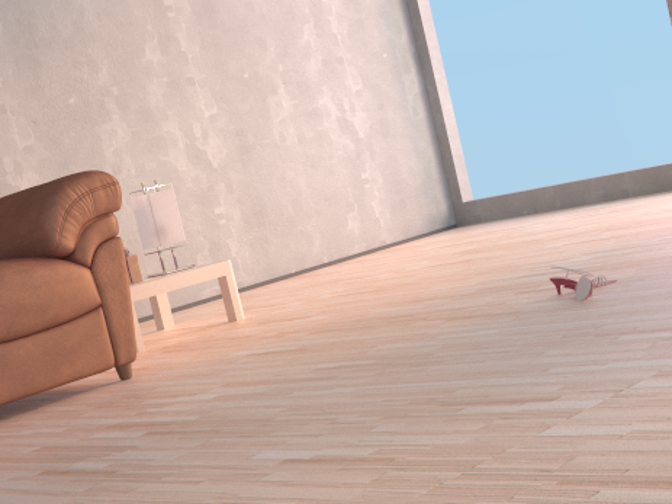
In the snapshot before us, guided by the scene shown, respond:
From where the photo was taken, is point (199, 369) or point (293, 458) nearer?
point (293, 458)

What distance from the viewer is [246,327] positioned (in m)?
4.75

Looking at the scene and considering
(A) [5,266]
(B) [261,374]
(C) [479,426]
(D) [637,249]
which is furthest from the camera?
(D) [637,249]

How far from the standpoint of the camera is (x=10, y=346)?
3.76 m

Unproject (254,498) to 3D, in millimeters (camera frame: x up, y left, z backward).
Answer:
(-394, 129, -2061)

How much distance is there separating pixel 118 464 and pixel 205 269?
2388mm

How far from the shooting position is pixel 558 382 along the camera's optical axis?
2.39 m

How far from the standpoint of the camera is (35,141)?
19.3 feet

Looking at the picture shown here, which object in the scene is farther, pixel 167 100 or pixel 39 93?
pixel 167 100

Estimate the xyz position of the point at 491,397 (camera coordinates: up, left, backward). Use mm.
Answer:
(-274, -293, -2408)

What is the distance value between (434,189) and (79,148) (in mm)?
2361

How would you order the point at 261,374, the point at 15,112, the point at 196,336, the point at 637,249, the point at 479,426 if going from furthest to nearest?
1. the point at 15,112
2. the point at 196,336
3. the point at 637,249
4. the point at 261,374
5. the point at 479,426

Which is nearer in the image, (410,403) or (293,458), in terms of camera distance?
(293,458)

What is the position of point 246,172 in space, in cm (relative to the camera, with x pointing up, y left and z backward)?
(41, 46, -665)

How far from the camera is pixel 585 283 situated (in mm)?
3361

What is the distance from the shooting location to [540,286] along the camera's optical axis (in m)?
3.89

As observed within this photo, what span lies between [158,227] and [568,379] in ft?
9.66

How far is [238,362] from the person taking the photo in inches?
150

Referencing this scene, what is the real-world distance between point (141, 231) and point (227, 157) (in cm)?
149

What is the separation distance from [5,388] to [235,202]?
2.96 metres

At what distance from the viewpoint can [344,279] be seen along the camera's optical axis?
19.1ft

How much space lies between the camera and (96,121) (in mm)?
6093

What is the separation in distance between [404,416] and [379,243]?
15.8 ft
